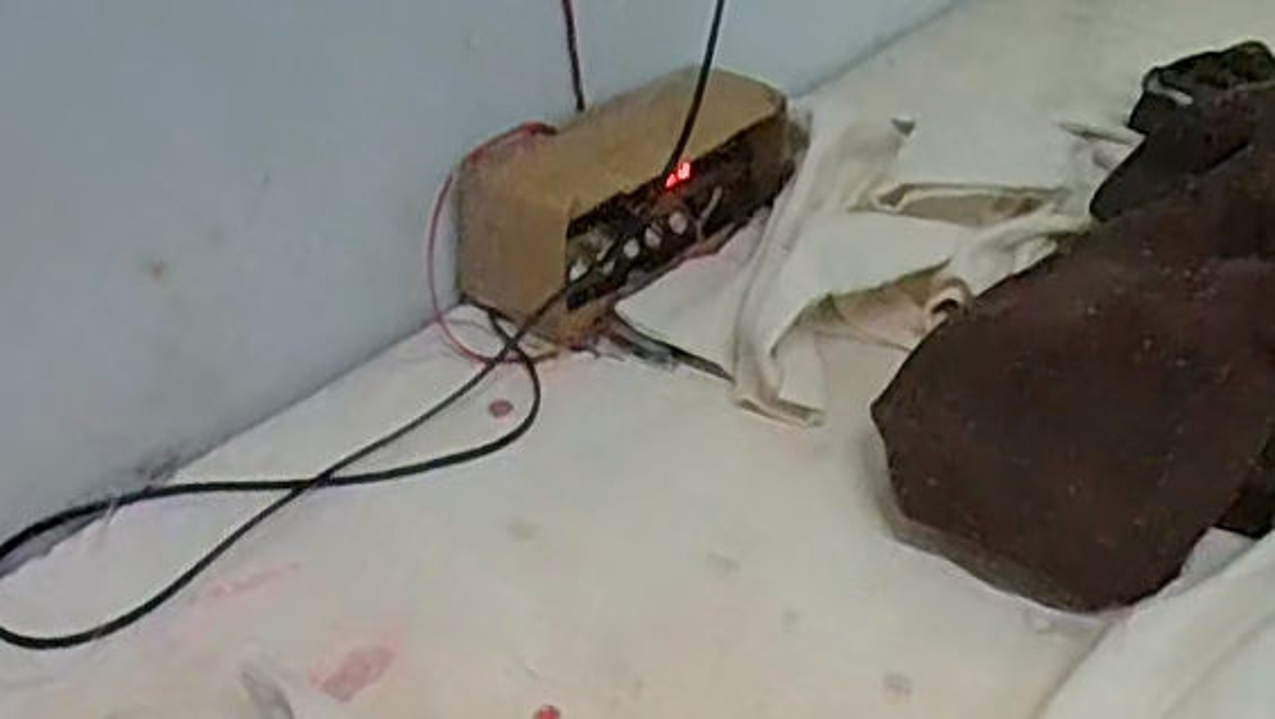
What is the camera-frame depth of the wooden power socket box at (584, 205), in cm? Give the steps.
Edges: (465, 298), (758, 79)
Physical size parallel to the image plane ≈ 19.2 cm
Apparent size = sqrt((758 - 465)^2 + (298 - 79)^2) = 366 px
Focal length ≈ 1270 px
Depth = focal length * physical size / apparent size = 1270 * 19.2 / 366 = 66.6 cm
